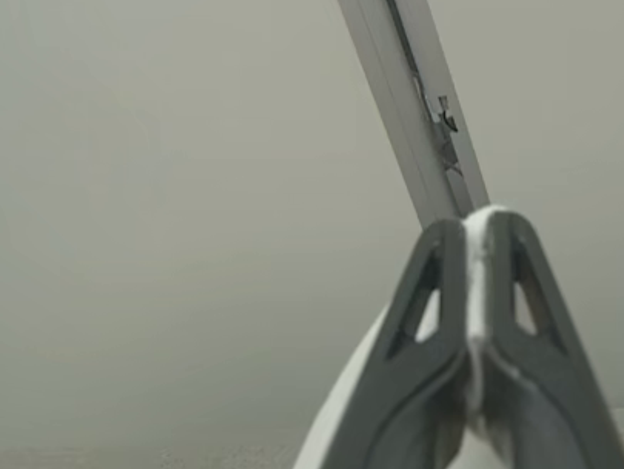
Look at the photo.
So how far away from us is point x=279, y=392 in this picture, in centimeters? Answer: 90.7 cm.
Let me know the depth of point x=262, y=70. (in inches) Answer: 27.5 in.
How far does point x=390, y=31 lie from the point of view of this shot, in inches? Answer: 24.8 in.
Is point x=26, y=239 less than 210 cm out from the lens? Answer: Yes.
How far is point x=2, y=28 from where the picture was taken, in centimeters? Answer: 80.0 cm.
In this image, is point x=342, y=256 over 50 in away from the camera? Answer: No.
